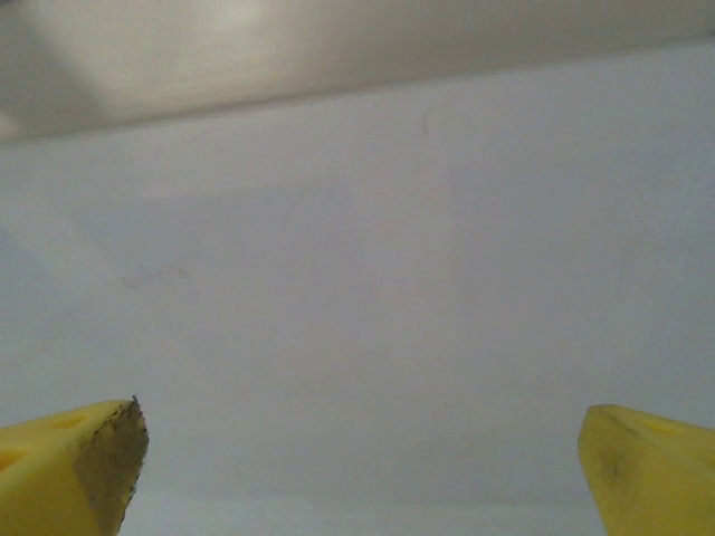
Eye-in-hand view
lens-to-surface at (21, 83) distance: 48 cm.
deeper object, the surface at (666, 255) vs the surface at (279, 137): The surface at (279, 137).
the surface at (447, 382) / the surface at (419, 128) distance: 23 cm.
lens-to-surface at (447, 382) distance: 21 cm.
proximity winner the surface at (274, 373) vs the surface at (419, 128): The surface at (274, 373).
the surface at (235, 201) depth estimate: 34 cm.
